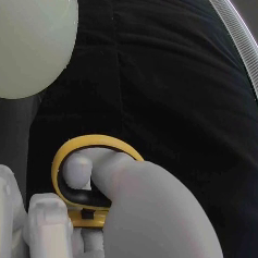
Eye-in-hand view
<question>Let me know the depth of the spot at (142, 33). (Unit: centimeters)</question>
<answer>106.7 centimeters</answer>
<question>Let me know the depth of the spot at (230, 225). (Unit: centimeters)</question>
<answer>71.0 centimeters</answer>
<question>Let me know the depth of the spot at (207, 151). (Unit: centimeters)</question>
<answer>83.4 centimeters</answer>
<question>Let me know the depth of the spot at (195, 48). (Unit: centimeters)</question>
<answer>118.2 centimeters</answer>
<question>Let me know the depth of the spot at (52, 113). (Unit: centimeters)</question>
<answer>67.5 centimeters</answer>
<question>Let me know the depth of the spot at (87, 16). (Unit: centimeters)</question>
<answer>102.3 centimeters</answer>
